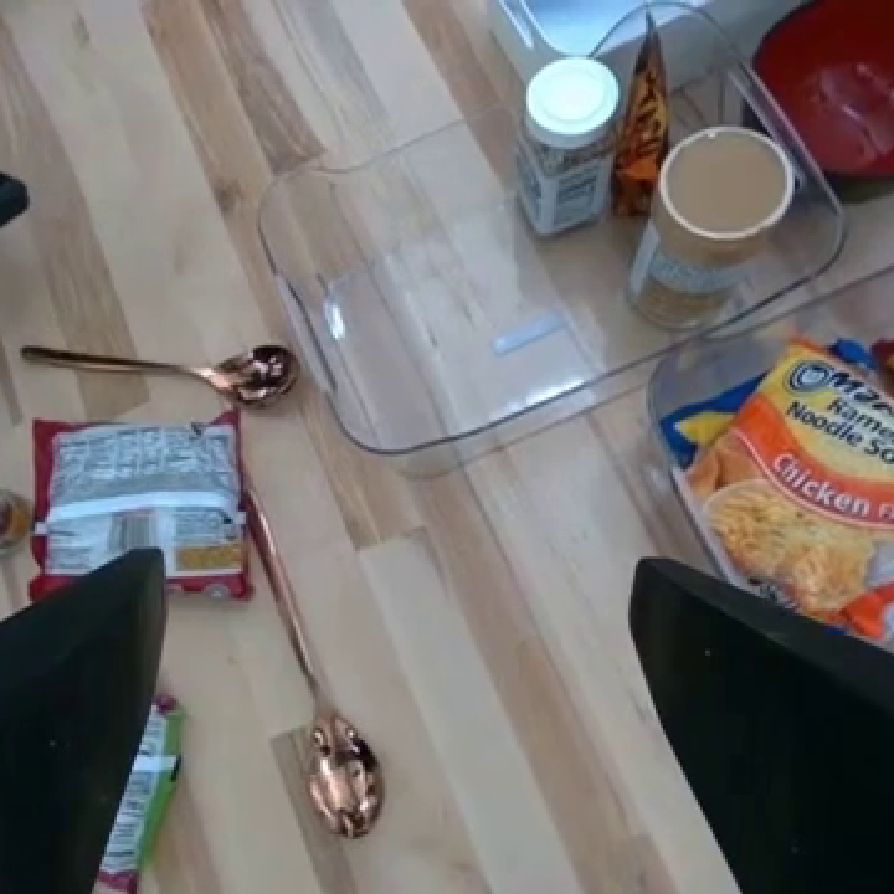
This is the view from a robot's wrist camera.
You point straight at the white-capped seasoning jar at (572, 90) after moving 11.1 centimetres to the right and 8.3 centimetres up.
